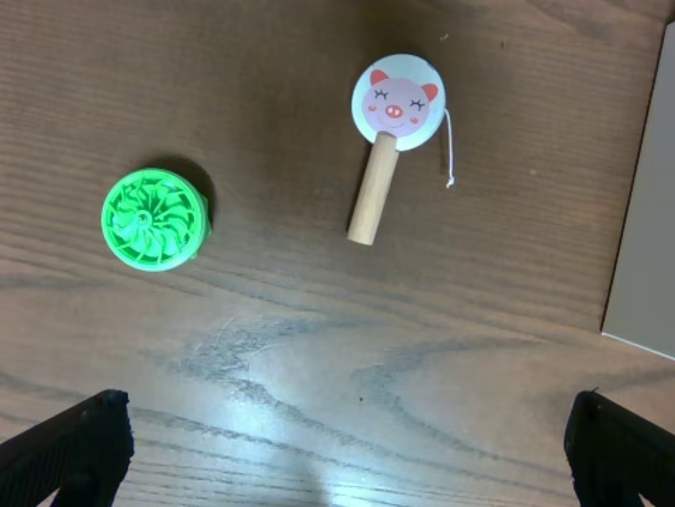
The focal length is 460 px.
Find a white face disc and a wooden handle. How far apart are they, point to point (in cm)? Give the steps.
White face disc: at (400, 89), depth ≈ 23.9 cm
Wooden handle: at (384, 154), depth ≈ 24.0 cm
Offset in the image plane ≈ 3.5 cm
Depth offset = 24.0 - 23.9 = 0.1 cm
Total distance = √(offset in the image plane² + depth offset²) = √(3.5² + 0.1²) = 3.5 cm
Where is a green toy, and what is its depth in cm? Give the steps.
Position in the image: (156, 226)
Edge pixels: (108, 193), (199, 247)
Apparent size = √((199 - 108)² + (247 - 193)²) = 106 px
Actual size ≈ 5.3 cm
Depth = focal length × actual size / apparent size = 460 × 5.3 / 106 = 23.0 cm
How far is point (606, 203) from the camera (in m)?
0.269
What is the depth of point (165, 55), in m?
0.249
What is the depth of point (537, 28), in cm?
26.1
